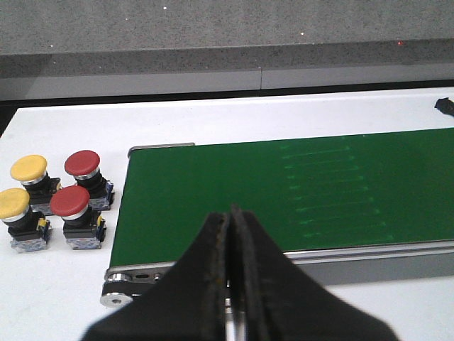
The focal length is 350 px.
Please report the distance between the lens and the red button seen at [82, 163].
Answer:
393 millimeters
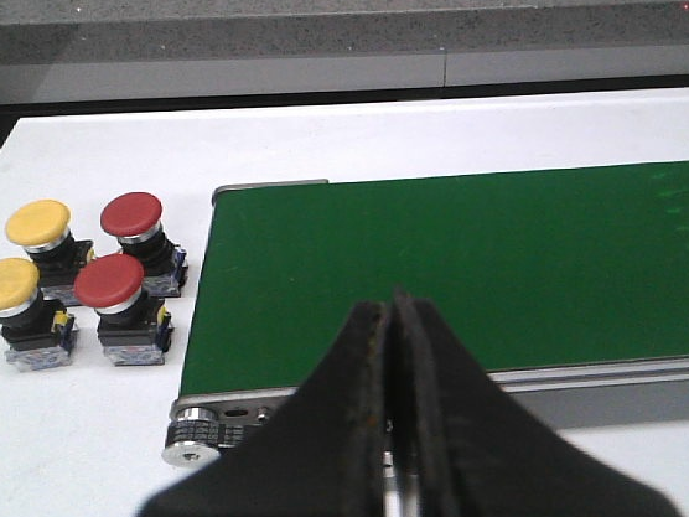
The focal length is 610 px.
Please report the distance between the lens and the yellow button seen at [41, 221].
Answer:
388 millimeters
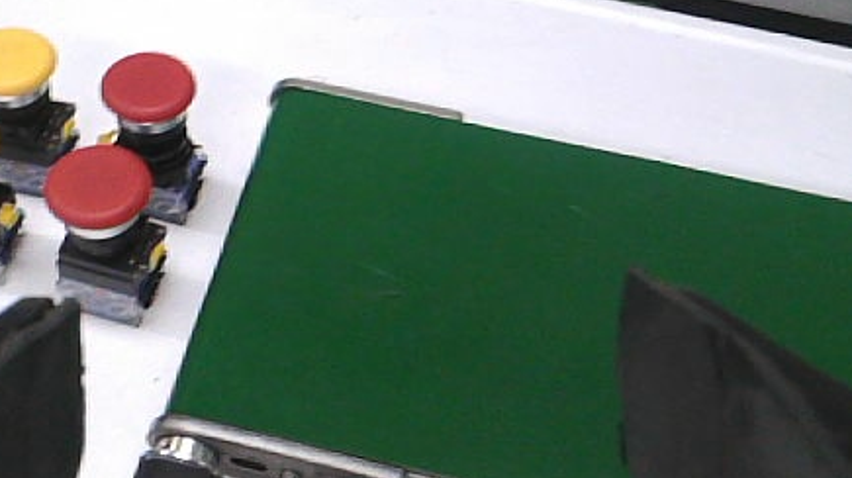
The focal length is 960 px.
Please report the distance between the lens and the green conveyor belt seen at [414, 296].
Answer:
338 millimeters
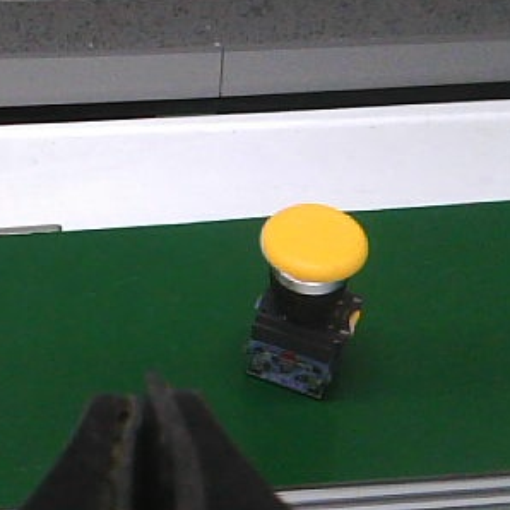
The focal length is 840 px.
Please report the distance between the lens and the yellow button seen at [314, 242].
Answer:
305 millimeters
